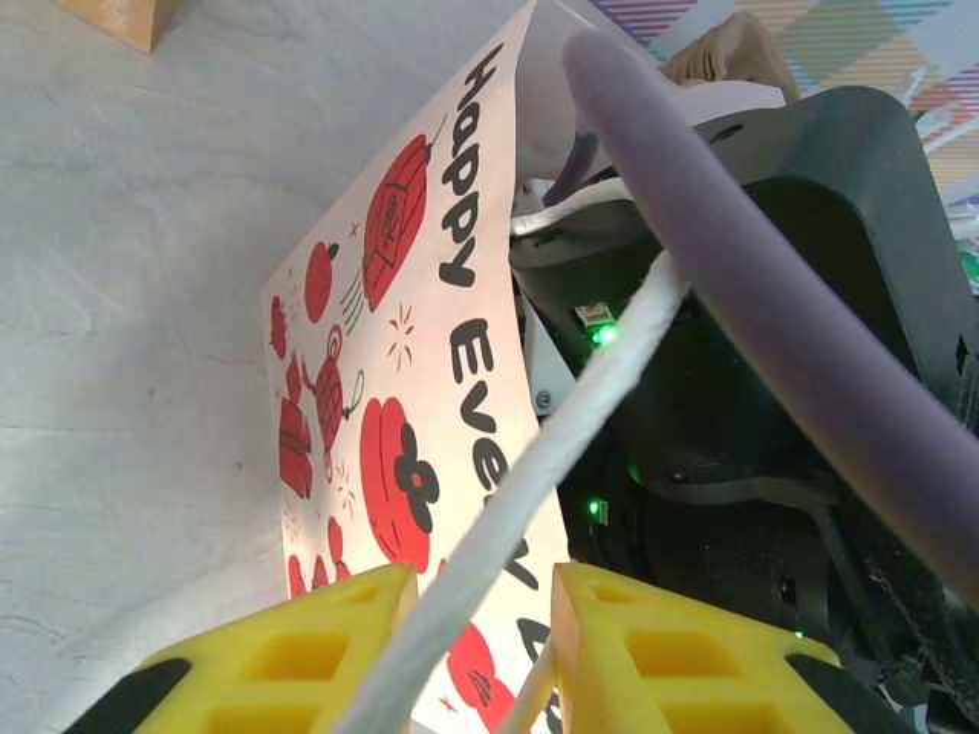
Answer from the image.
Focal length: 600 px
1. How far sideways, vertically and forward or back is the bag at (x=398, y=306) from the tool tip?
left 24 mm, up 12 mm, forward 96 mm
